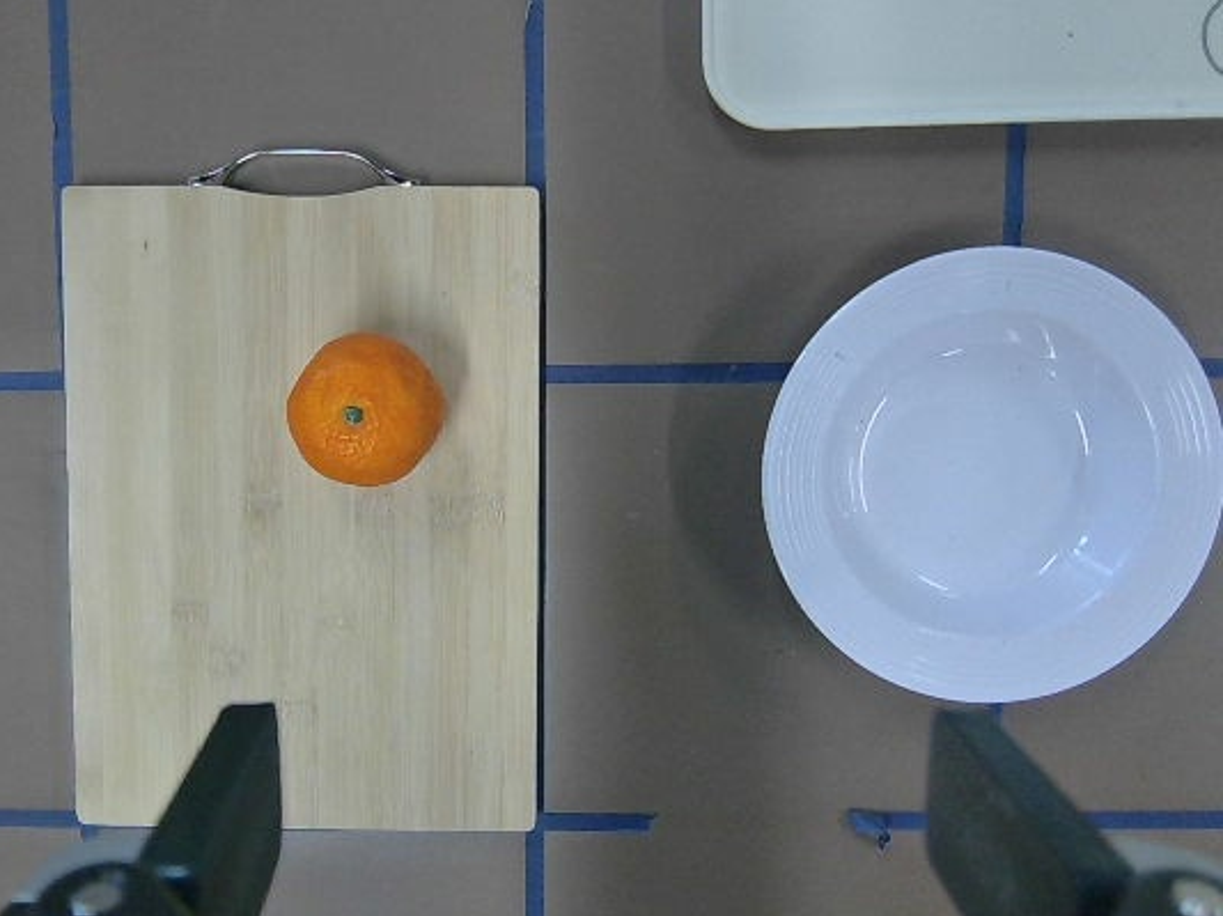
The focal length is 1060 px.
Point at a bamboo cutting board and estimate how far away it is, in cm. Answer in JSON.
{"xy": [237, 577], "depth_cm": 55.0}
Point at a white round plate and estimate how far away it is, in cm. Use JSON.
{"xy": [996, 474], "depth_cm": 54.1}
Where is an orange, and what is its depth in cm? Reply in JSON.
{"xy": [368, 407], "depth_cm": 47.3}
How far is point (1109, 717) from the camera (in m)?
0.559
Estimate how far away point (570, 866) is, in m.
0.570
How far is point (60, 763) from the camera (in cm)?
57.3
